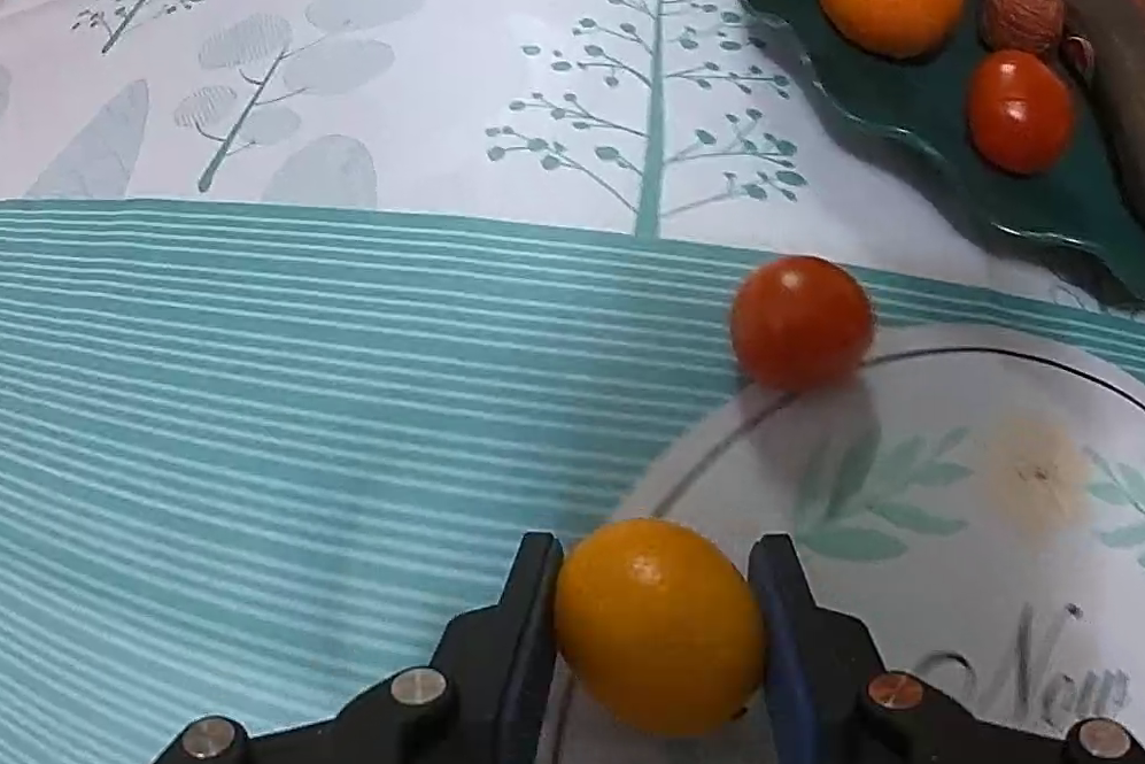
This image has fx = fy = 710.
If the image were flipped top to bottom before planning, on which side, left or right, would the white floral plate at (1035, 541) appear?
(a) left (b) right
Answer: b
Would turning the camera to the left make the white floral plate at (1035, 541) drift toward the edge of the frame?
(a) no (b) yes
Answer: b
